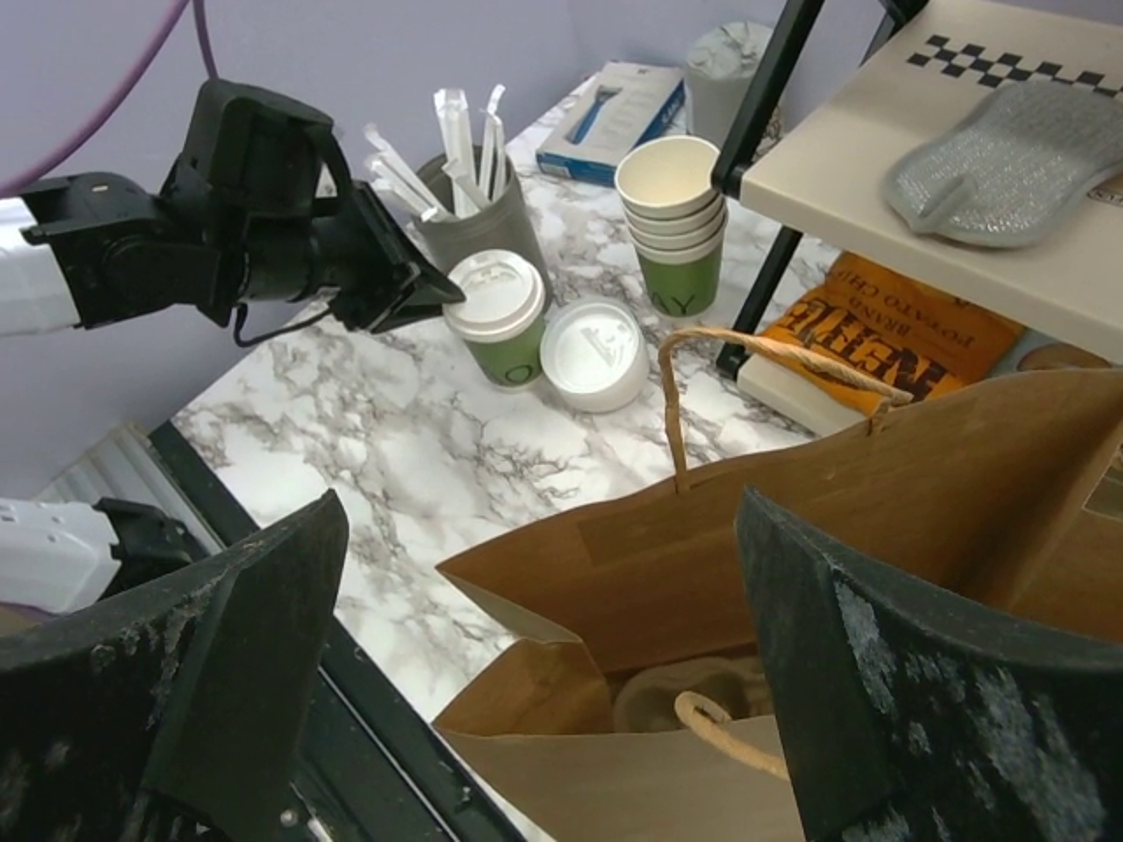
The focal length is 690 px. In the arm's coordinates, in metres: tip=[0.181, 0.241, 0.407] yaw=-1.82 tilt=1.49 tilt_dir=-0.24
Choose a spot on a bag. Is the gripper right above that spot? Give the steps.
Bag: pixel (609, 560)
Going straight down, the gripper lands at: (671, 783)
Error right in the picture ≈ -0.001 m
Error up in the picture ≈ 0.047 m
Picture right, in the arm's axes = (cos(yaw), sin(yaw)) = (cos(-1.82), sin(-1.82)) = (-0.247, -0.969)
Picture up, in the arm's axes = (-sin(yaw), cos(yaw)) = (0.969, -0.247)
Move = error right * picture right + error up * picture up = -0.001 * (-0.247, -0.969) + 0.047 * (0.969, -0.247) = (0.046, -0.011) m
New position = tip + move = (0.181, 0.241) + (0.046, -0.011) = (0.227, 0.230) m
Length of the move = sqrt(0.046^2 + (-0.011)^2) = 0.047 m
Lined up (within 0.02 m)? 0.047 >= 0.02, so no
